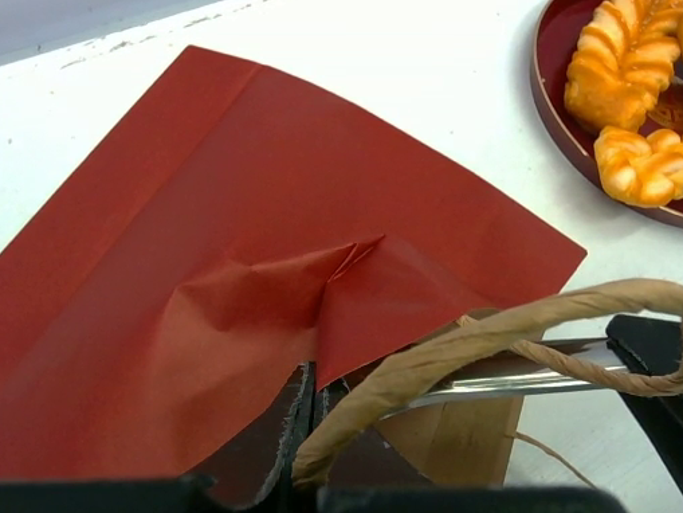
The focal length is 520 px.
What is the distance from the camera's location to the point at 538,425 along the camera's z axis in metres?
0.361

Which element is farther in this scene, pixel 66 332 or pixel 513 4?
pixel 513 4

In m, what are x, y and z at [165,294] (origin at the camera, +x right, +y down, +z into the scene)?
(-0.101, 0.022, 0.303)

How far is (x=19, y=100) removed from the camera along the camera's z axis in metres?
0.421

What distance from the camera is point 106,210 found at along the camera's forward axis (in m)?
0.342

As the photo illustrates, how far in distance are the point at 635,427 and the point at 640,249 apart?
0.500 feet

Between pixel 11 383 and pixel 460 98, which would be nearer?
pixel 11 383

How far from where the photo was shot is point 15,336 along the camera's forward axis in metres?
0.302

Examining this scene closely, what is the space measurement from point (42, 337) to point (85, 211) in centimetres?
8.7

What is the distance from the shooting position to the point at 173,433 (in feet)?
0.862

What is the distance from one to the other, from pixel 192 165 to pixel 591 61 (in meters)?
0.358

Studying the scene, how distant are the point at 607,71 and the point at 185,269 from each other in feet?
1.300

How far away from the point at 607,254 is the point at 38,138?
46.2 centimetres

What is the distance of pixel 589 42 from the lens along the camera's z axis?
47.7cm

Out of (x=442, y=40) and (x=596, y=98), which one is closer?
(x=596, y=98)

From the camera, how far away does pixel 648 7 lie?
503 mm

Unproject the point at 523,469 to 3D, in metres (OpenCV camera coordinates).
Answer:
(0.125, 0.146, 0.348)

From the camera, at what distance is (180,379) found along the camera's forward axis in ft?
0.907

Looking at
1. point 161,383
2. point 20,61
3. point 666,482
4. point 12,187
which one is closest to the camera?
point 666,482

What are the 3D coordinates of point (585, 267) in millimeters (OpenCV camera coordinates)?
(199, 9, 420)

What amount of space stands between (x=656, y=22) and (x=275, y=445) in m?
0.565

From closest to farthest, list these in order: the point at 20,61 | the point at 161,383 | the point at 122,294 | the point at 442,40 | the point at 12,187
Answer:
the point at 161,383 → the point at 122,294 → the point at 12,187 → the point at 20,61 → the point at 442,40

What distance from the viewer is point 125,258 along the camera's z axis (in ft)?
1.052
